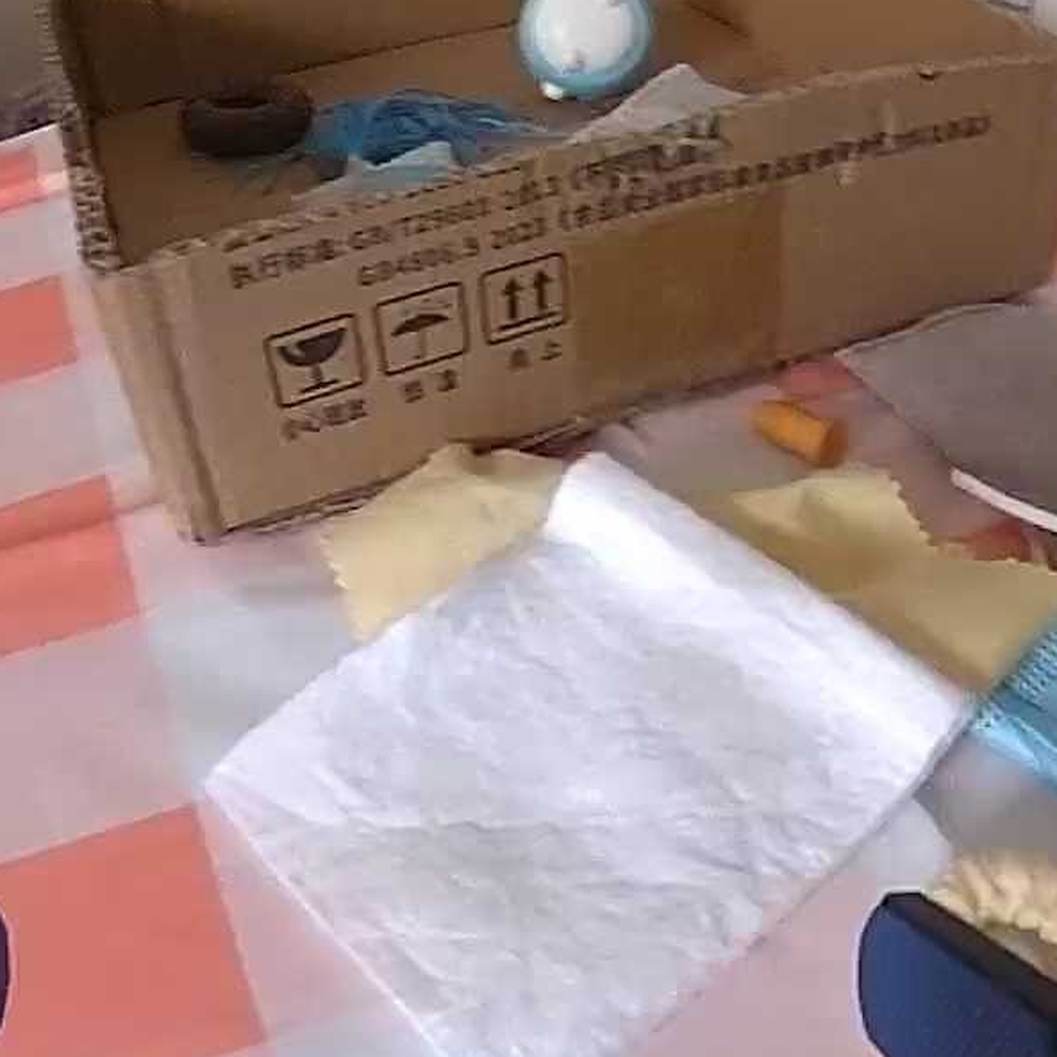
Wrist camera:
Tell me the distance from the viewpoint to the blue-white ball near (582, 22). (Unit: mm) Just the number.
401
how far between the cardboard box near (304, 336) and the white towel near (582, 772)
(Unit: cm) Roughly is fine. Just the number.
11
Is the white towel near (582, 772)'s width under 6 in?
yes
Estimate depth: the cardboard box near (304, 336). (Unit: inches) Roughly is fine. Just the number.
11
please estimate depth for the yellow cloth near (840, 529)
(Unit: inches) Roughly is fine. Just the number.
11
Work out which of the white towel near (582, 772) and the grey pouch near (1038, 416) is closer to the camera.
white towel
